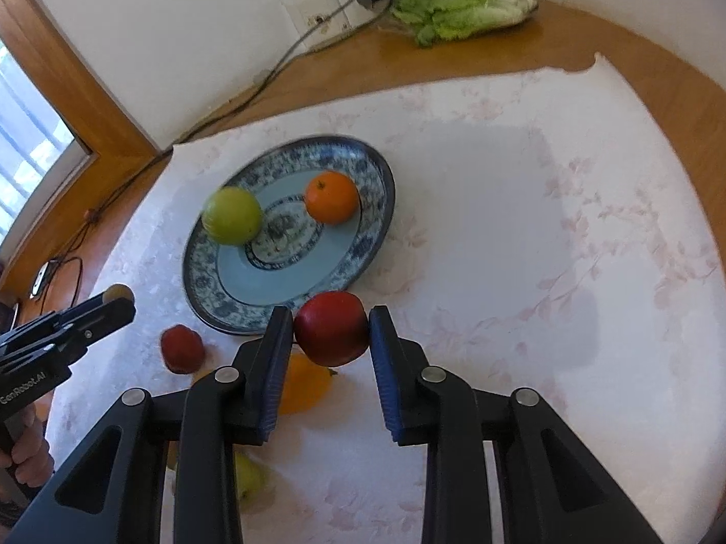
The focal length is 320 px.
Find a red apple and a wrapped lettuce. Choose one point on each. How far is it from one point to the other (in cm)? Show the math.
Red apple: pixel (331, 335), depth ≈ 10.8 cm
Wrapped lettuce: pixel (460, 5), depth ≈ 29.9 cm
Offset across the image ≈ 37.2 cm
Depth offset = 29.9 - 10.8 = 19.1 cm
Straight-line distance = √(offset across the image² + depth offset²) = √(37.2² + 19.1²) = 41.8 cm
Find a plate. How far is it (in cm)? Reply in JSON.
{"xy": [280, 285], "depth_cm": 20.5}
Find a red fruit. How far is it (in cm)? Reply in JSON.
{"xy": [183, 348], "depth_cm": 18.3}
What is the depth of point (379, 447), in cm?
12.6
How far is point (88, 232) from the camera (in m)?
0.50
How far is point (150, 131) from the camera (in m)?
0.50
